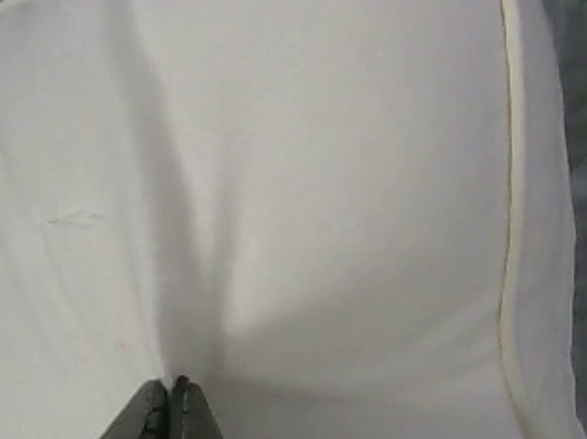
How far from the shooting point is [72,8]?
0.687ft

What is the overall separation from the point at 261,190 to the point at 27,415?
9.1cm

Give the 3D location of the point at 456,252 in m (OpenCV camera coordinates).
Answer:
(0.037, 0.008, 0.175)

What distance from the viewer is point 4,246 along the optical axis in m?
0.21

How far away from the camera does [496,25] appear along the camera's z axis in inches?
7.06

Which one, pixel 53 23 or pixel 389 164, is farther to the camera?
pixel 53 23

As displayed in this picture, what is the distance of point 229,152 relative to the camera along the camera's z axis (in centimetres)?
18.8

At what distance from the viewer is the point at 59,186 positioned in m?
0.20

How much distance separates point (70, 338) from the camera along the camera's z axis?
19.6 centimetres

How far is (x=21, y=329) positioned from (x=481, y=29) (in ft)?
0.46

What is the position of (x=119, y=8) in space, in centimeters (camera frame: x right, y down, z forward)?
(-4.8, -5.7, 20.4)

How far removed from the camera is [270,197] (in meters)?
0.18

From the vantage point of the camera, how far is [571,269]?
0.619ft

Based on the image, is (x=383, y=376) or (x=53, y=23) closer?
(x=383, y=376)

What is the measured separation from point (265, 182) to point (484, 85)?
0.05m

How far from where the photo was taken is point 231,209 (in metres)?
0.19

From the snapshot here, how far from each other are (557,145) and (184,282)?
3.70 inches

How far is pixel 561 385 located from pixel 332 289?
0.06m

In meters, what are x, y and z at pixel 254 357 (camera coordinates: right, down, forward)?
(-0.010, 0.034, 0.180)

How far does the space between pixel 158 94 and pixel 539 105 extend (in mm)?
92
